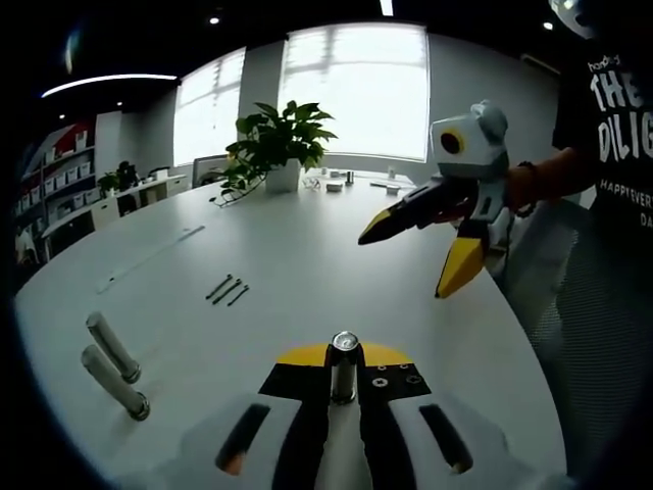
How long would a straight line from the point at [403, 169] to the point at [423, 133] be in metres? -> 0.50 metres.
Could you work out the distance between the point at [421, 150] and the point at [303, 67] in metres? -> 1.79 metres.
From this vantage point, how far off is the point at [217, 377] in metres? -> 0.13 metres.
